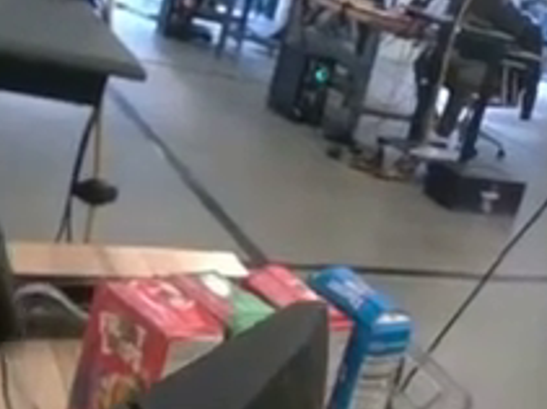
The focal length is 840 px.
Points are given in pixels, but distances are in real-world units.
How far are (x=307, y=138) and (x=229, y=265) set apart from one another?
14.015ft

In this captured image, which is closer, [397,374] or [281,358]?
[281,358]

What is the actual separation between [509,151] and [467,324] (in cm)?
228.6

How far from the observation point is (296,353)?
92mm

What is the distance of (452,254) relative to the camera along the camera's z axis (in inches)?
146.80

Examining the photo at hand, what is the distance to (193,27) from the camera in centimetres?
550.2

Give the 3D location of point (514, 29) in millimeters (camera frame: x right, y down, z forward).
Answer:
(1335, -975, 4489)

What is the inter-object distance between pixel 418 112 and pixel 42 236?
2.48 meters

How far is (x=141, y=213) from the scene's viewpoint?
3361 mm

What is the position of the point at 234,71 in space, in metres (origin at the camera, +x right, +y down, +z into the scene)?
(-0.229, -0.904, 5.837)

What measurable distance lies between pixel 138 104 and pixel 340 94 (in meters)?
1.16

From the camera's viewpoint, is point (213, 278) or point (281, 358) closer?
point (281, 358)

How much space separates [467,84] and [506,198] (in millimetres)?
684

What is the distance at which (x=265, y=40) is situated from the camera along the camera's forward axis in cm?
549.0

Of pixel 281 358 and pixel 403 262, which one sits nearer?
pixel 281 358

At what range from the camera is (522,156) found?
5.04 meters

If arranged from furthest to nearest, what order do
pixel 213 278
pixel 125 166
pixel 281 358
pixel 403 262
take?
pixel 125 166 → pixel 403 262 → pixel 213 278 → pixel 281 358

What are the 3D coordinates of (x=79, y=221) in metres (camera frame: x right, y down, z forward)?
(-0.281, 0.024, 1.357)

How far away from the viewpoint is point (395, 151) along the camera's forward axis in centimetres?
470.6

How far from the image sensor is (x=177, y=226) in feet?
10.82

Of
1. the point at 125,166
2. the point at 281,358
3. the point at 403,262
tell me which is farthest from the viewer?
the point at 125,166

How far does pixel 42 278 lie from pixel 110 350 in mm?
275

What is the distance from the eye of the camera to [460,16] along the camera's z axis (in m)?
4.41
